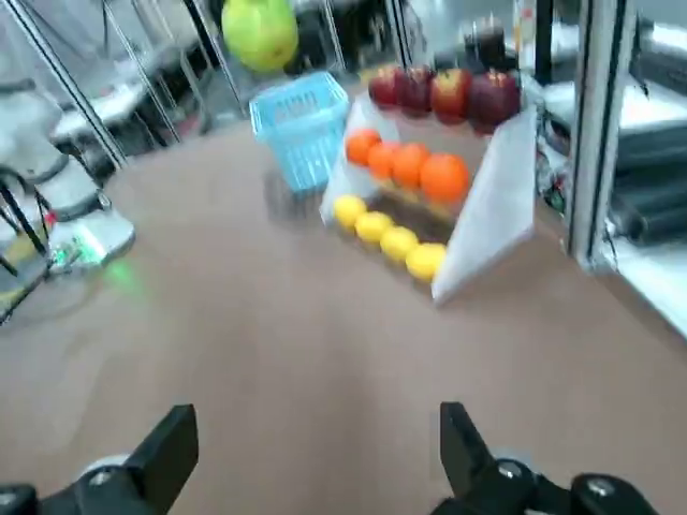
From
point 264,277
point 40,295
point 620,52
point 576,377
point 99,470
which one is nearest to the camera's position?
point 99,470

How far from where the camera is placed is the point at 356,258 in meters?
0.743

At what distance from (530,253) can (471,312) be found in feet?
0.461

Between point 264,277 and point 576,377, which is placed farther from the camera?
point 264,277

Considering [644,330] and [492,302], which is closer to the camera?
[644,330]

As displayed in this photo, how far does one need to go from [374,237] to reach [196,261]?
1.313 ft

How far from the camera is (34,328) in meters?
0.844

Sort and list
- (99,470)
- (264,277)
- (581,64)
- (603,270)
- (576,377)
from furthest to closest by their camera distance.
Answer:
(264,277), (603,270), (576,377), (581,64), (99,470)

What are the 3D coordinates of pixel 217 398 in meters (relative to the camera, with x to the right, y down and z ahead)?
(-0.185, 0.202, 0.599)

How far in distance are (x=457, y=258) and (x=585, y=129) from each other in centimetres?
21.3

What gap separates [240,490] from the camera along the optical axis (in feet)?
1.608

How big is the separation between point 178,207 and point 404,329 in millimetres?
766

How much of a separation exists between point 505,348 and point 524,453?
0.138 meters

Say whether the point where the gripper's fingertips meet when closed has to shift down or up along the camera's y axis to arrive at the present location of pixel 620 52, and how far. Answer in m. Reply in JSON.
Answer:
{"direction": "up", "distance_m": 0.261}

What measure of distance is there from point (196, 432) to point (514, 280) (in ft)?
1.821

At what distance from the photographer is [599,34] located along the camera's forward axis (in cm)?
40.9

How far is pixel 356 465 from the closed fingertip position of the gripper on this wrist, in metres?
0.373

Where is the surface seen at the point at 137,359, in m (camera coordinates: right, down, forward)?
(-0.350, 0.171, 0.699)

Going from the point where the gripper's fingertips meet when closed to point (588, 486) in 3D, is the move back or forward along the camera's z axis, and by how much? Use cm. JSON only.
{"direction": "back", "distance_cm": 6.6}

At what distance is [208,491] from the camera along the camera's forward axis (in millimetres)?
498

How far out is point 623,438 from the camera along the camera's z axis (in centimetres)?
42.4

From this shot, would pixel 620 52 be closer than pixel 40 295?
Yes

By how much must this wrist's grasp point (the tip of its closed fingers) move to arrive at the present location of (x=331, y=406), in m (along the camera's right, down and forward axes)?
(-0.010, 0.138, 0.388)

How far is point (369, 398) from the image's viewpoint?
541 mm

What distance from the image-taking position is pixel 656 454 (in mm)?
405

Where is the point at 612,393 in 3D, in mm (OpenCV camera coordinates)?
(298, 150, 460)

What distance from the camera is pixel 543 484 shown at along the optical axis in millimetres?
97
